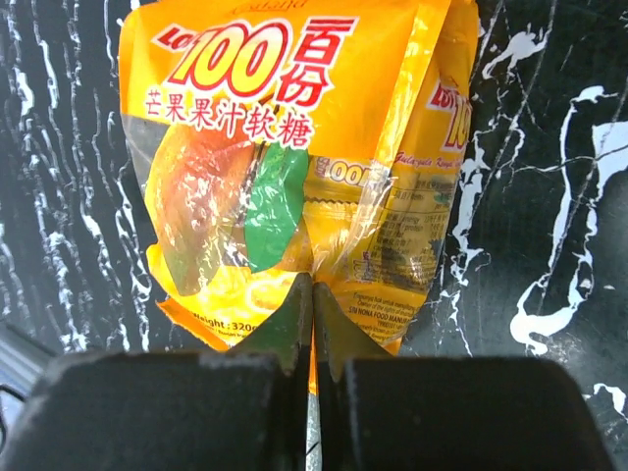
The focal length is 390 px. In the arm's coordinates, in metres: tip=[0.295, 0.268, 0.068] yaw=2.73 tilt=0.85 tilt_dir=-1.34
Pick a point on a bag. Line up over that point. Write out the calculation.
Bag: pixel (294, 147)
Going straight down, the gripper lands at: (376, 257)
Error right in the picture ≈ 0.002 m
Error up in the picture ≈ 0.053 m
Picture right, in the arm's axes = (cos(yaw), sin(yaw)) = (cos(2.73), sin(2.73)) = (-0.916, 0.400)
Picture up, in the arm's axes = (-sin(yaw), cos(yaw)) = (-0.400, -0.916)
Move = error right * picture right + error up * picture up = 0.002 * (-0.916, 0.400) + 0.053 * (-0.400, -0.916) = (-0.023, -0.048) m
New position = tip + move = (0.295, 0.268) + (-0.023, -0.048) = (0.272, 0.220) m
Distance to move = sqrt((-0.023)^2 + (-0.048)^2) = 0.053 m
Lined up before the move (within 0.02 m)? 0.053 >= 0.02, so no
